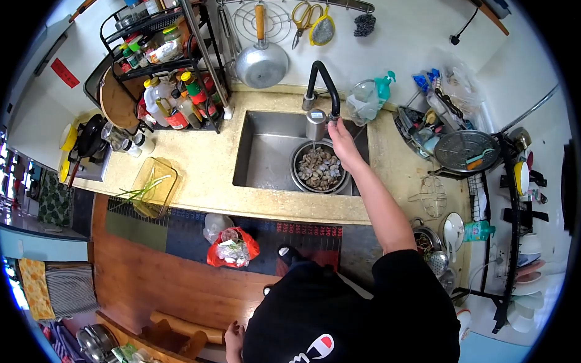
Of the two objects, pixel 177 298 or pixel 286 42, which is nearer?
pixel 286 42

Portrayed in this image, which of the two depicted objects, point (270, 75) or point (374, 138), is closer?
point (270, 75)

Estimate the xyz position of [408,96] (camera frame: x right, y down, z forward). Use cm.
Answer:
(57.0, -41.7, 72.7)

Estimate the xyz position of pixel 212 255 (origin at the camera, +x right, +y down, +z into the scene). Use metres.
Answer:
(-0.452, 0.424, 0.974)

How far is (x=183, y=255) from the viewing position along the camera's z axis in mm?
1294

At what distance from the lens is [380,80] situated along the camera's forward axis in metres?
0.615

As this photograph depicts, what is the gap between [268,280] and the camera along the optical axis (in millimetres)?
1310

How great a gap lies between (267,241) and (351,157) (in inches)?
46.74

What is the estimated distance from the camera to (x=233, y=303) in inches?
49.24

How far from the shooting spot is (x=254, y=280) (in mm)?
1307

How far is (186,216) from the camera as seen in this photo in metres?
1.391

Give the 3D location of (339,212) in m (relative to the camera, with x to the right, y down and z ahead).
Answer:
(0.187, 0.117, 0.707)

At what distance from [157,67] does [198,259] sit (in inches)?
53.67

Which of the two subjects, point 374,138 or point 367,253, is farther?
point 367,253

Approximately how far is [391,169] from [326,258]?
0.971m

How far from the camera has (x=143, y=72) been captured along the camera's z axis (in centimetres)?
44.9

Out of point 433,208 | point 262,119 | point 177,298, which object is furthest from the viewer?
point 177,298

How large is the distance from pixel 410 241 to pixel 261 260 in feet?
4.025

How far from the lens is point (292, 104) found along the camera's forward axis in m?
0.815

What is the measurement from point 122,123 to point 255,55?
618mm

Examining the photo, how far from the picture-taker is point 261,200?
701 millimetres

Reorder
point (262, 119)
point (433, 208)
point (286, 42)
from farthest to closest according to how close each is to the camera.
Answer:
point (262, 119), point (433, 208), point (286, 42)

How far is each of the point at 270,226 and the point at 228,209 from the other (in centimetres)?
80.8
